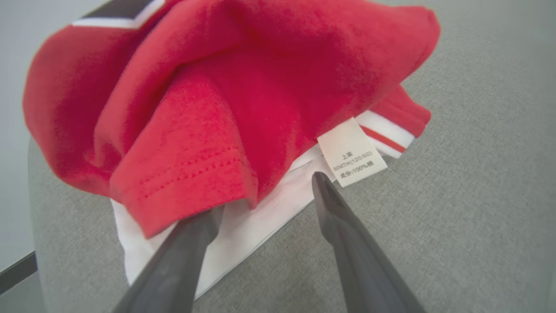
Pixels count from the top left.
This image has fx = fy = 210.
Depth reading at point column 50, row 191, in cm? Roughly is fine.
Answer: 14
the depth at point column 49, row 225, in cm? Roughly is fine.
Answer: 13
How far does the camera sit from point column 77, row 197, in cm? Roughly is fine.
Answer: 14
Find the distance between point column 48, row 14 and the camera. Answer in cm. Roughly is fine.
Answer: 27
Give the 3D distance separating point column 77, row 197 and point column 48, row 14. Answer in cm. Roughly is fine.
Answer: 33
